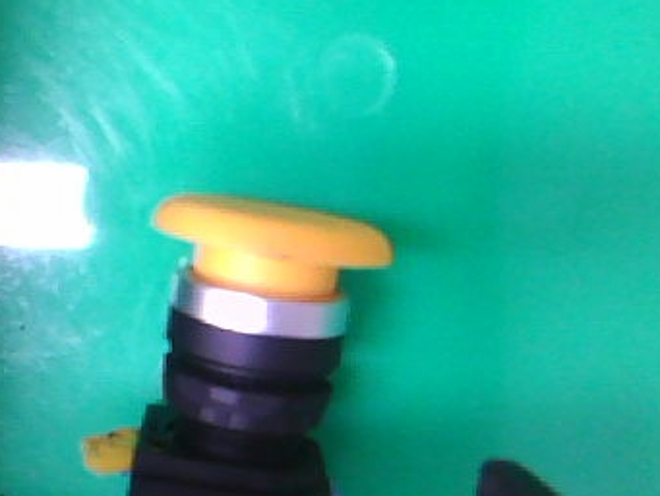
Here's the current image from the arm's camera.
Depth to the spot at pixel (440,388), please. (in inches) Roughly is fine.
7
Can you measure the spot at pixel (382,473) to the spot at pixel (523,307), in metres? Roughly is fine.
0.04
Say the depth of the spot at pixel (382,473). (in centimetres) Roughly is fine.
18
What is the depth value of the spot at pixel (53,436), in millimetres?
171
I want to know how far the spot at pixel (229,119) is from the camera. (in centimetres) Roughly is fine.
17
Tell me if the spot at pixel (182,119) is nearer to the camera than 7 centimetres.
Nope
